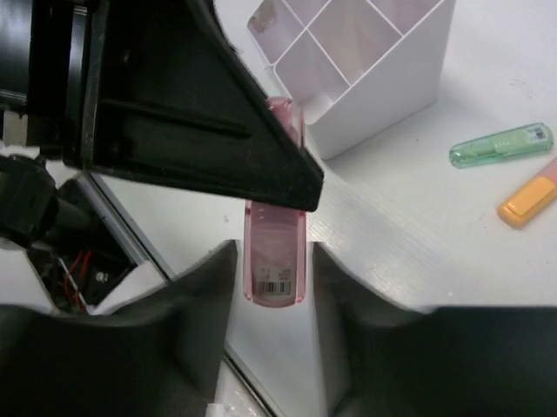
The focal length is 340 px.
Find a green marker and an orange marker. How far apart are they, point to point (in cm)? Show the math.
Green marker: pixel (533, 138), depth ≈ 30.6 cm
Orange marker: pixel (533, 197), depth ≈ 28.2 cm
Difference in the image plane ≈ 5.7 cm
Depth difference = 30.6 − 28.2 = 2.4 cm
Total distance = √(difference in the image plane² + depth difference²) = √(5.7² + 2.4²) = 6.2 cm
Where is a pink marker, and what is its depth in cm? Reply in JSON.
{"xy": [273, 229], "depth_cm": 13.7}
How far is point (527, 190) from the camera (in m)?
0.285
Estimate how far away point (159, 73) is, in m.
0.115
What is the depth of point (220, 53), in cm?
11.1
